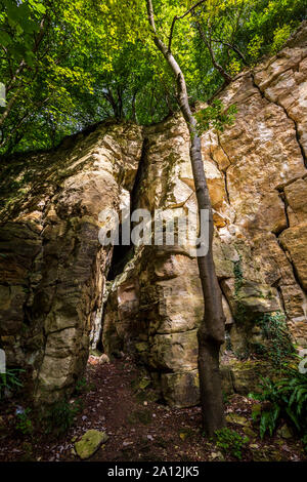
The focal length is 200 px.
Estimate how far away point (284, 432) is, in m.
3.681
